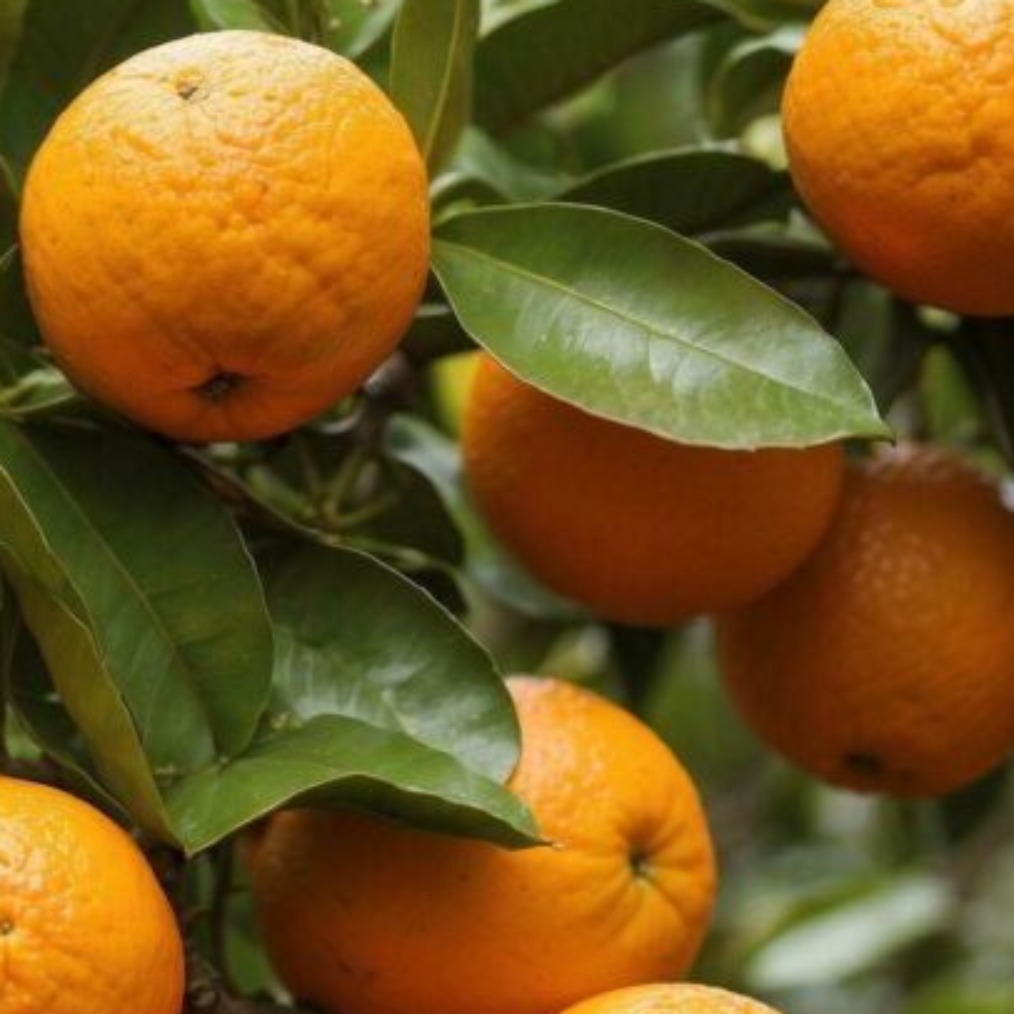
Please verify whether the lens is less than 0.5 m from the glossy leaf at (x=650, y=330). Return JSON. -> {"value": false}
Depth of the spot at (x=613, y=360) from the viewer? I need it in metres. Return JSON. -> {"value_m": 0.690}
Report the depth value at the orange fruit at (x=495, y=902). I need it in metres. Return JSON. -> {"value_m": 0.687}
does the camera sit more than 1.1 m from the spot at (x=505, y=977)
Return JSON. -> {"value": false}
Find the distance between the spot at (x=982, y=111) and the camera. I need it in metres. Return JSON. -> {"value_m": 0.677}
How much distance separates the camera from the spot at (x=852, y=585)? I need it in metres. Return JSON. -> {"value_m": 0.747}
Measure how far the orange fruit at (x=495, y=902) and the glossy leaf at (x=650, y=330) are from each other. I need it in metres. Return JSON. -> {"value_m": 0.104}
